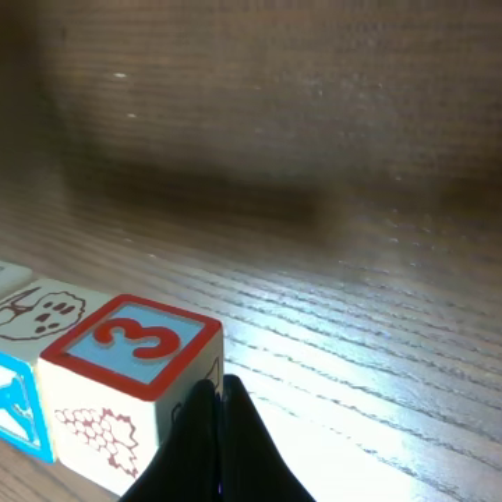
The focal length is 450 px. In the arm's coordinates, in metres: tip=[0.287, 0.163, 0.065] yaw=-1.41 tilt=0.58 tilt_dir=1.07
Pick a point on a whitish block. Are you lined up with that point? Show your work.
Whitish block: at (128, 366)
Spot straight below the gripper: (304, 330)
Error right in the picture ~ -0.014 m
Error up in the picture ~ 0.010 m (measured parallel to the ground, though from here the point appears below the landing spot)
Picture right, in the arm's axes = (cos(yaw), sin(yaw)) = (cos(-1.41), sin(-1.41)) = (0.160, -0.987)
Picture up, in the arm's axes = (-sin(yaw), cos(yaw)) = (0.987, 0.160)
Move = error right * picture right + error up * picture up = -0.014 * (0.160, -0.987) + 0.010 * (0.987, 0.160) = (0.008, 0.015) m
Target = tip + move = (0.287, 0.163) + (0.008, 0.015) = (0.295, 0.178) m
Length of the move = sqrt(0.008**2 + 0.015**2) = 0.017 m
Lined up (within 0.02 m)? 0.017 < 0.02, so yes
